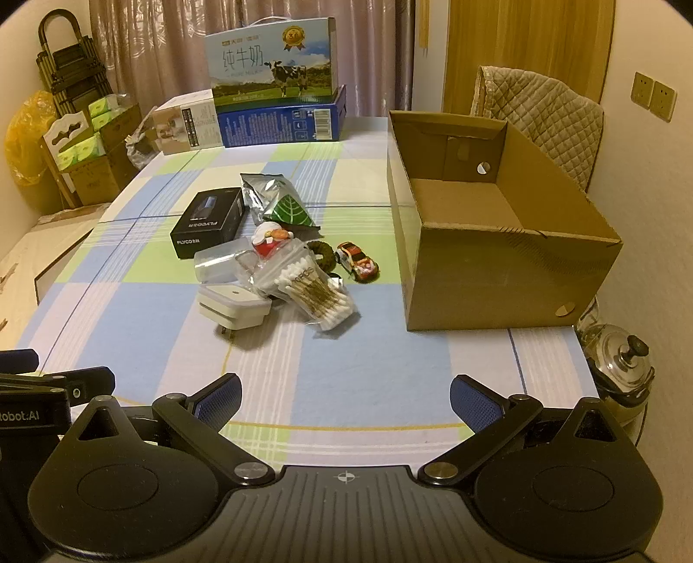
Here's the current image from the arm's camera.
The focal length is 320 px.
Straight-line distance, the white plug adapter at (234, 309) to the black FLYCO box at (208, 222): 187 millimetres.
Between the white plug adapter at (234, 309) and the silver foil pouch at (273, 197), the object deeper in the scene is the silver foil pouch.
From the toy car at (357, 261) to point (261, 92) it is 493 millimetres.
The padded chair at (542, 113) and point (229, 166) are 804 millimetres apart.
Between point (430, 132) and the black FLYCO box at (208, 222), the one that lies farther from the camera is point (430, 132).
